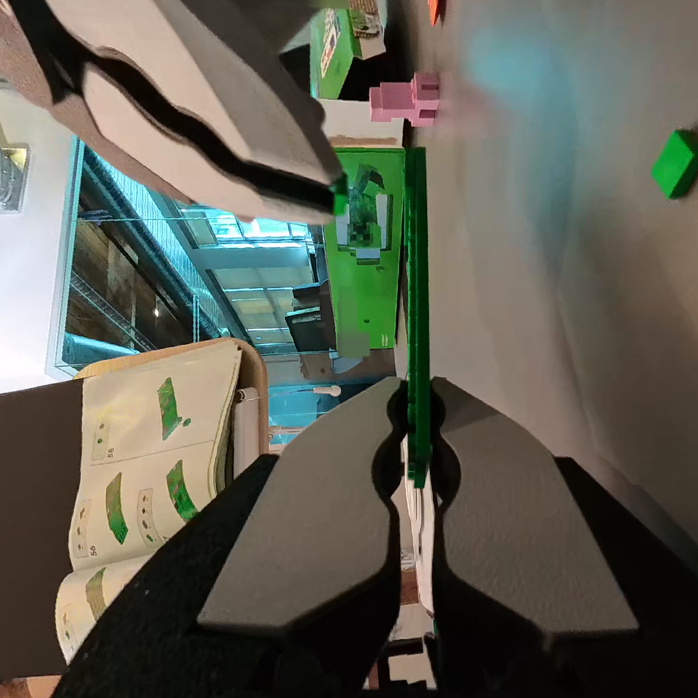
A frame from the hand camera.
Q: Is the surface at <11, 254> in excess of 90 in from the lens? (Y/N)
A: Y
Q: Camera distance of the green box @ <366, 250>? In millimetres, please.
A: 469 mm
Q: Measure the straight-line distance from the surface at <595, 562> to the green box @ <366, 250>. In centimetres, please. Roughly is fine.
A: 43 cm
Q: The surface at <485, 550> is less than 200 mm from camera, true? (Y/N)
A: Y
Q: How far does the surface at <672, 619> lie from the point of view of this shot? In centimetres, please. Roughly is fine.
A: 5 cm
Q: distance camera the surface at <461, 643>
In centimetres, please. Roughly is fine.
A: 7 cm
